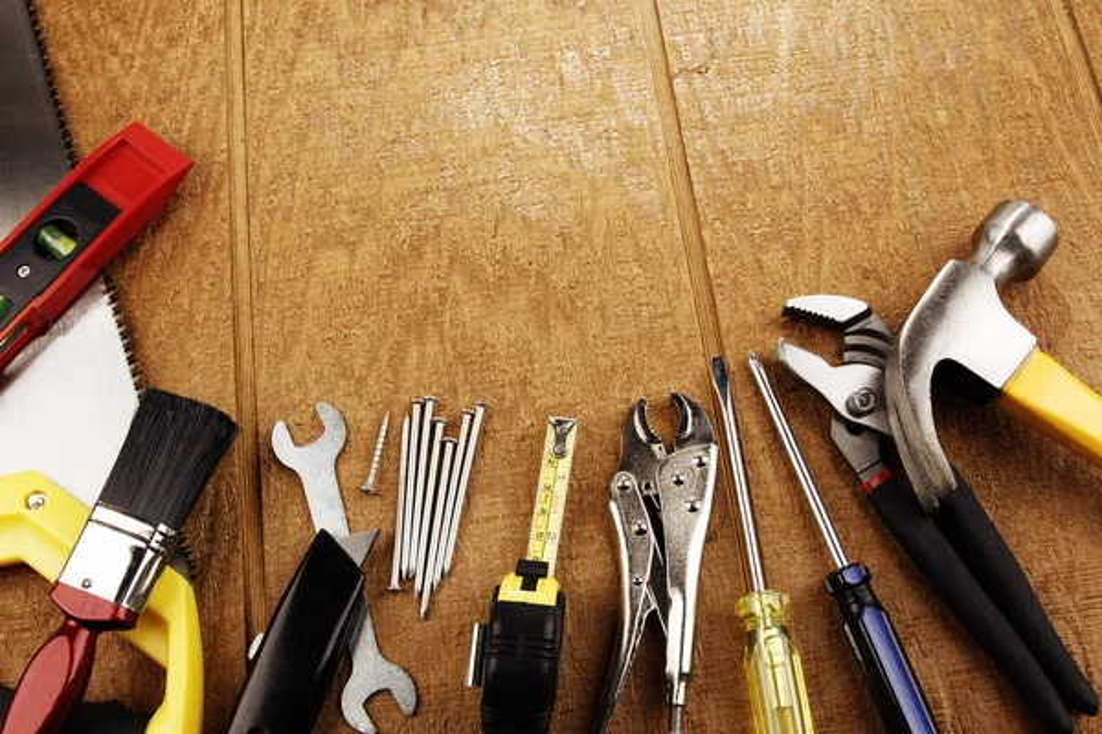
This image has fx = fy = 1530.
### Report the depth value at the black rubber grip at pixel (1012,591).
It's about 0.657 m away.

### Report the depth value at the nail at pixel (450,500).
It's about 0.704 m away.

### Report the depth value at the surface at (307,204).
It's about 0.758 m away.

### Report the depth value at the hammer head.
It's about 0.682 m away.

